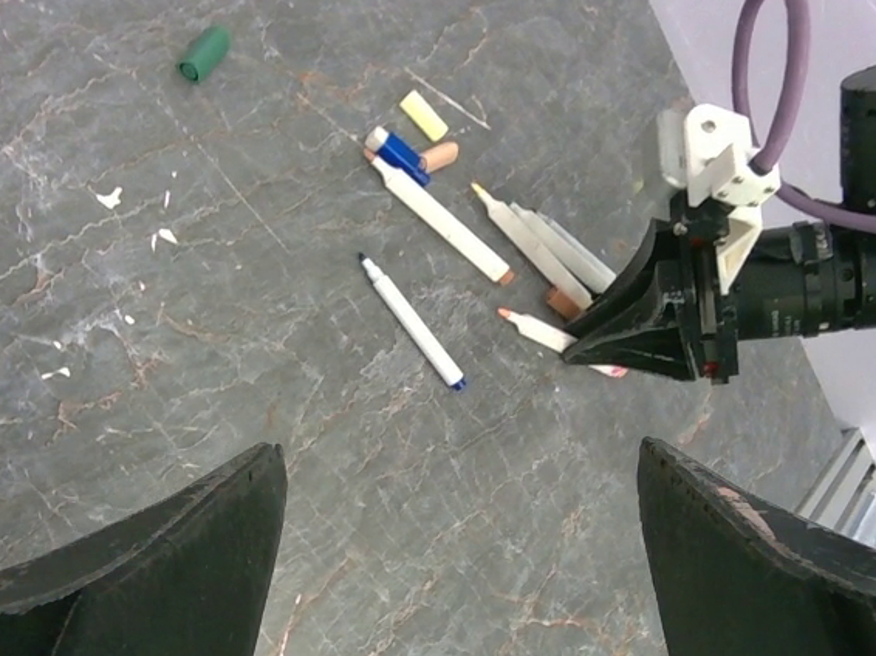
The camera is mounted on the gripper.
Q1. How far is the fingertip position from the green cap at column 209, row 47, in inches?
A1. 10.3

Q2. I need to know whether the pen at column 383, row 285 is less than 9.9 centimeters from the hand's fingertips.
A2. no

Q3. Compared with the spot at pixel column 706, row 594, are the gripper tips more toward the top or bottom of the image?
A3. top

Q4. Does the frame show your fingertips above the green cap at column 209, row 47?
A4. no

